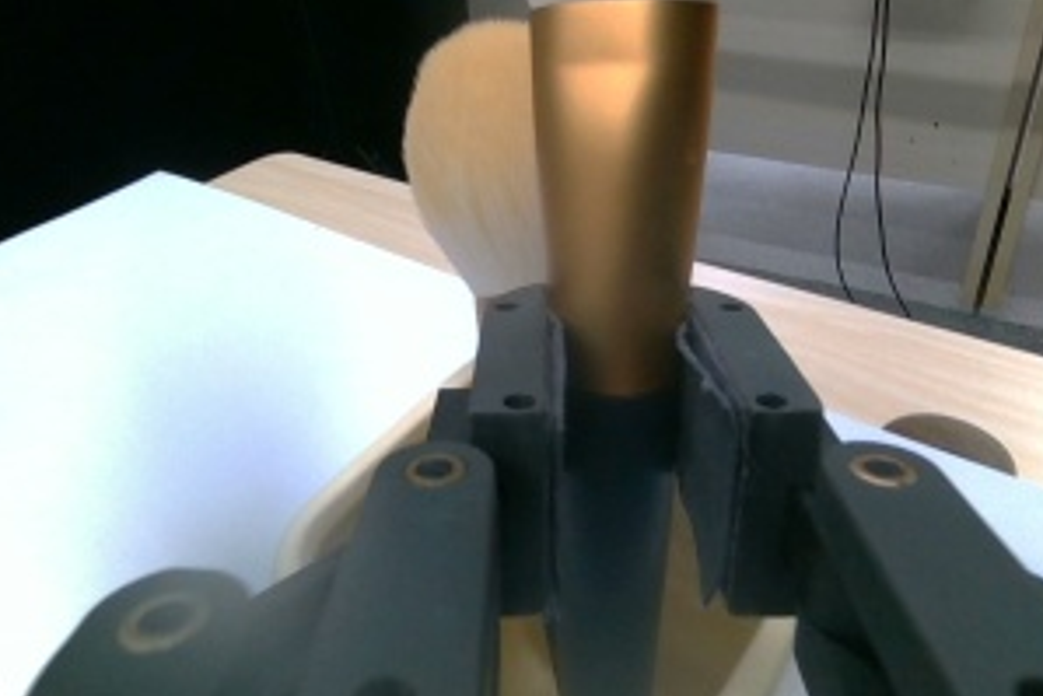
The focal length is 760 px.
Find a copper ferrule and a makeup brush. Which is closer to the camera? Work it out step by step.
Copper ferrule: pixel (621, 50), depth: about 8.1 cm
Makeup brush: pixel (470, 131), depth: about 11.8 cm
Comparison: 8.1 < 11.8
Closer to the camera: copper ferrule
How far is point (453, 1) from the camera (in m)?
1.28
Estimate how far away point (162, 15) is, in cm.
103.5
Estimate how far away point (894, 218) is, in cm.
138.7
